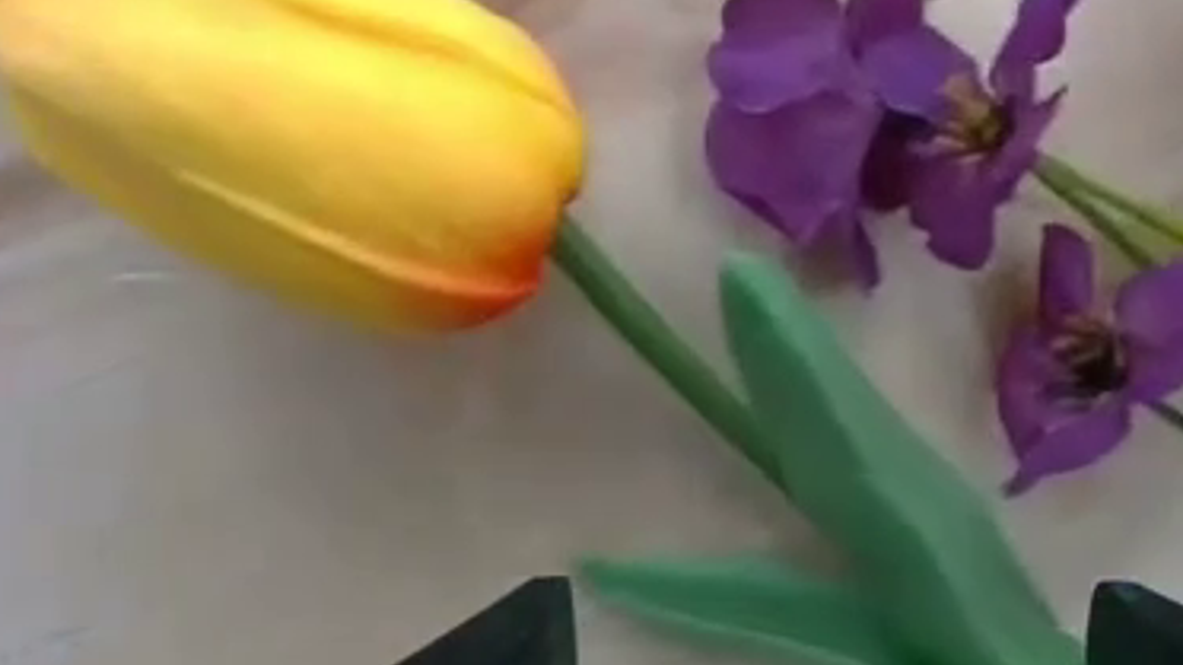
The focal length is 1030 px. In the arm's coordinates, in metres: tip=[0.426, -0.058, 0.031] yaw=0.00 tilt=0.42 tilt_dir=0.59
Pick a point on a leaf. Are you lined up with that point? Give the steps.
Leaf: at (885, 497)
Where the gripper would land: (784, 592)
Gap right in the picture ~ 0.009 m
Gap up in the picture ~ 0.012 m
Picture right, in the arm's axes = (cos(yaw), sin(yaw)) = (cos(0.00), sin(0.00)) = (1.000, 0.000)
Picture up, in the arm's axes = (-sin(yaw), cos(yaw)) = (0.000, 1.000)
Move = gap right * picture right + gap up * picture up = 0.009 * (1.000, 0.000) + 0.012 * (0.000, 1.000) = (0.009, 0.012) m
Goal = tip + move = (0.426, -0.058) + (0.009, 0.012) = (0.435, -0.046) m
Distance to move = sqrt(0.009**2 + 0.012**2) = 0.015 m
Lined up (within 0.02 m)? 0.015 < 0.02, so yes
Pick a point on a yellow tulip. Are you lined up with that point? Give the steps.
Yellow tulip: at (300, 112)
Where the gripper would land: (784, 592)
Gap right in the picture ~ -0.050 m
Gap up in the picture ~ 0.047 m
Picture right, in the arm's axes = (cos(yaw), sin(yaw)) = (cos(0.00), sin(0.00)) = (1.000, 0.000)
Picture up, in the arm's axes = (-sin(yaw), cos(yaw)) = (0.000, 1.000)
Move = gap right * picture right + gap up * picture up = -0.050 * (1.000, 0.000) + 0.047 * (0.000, 1.000) = (-0.050, 0.047) m
Goal = tip + move = (0.426, -0.058) + (-0.050, 0.047) = (0.376, -0.011) m
Distance to move = sqrt((-0.050)**2 + 0.047**2) = 0.069 m
Lined up (within 0.02 m)? 0.069 >= 0.02, so no
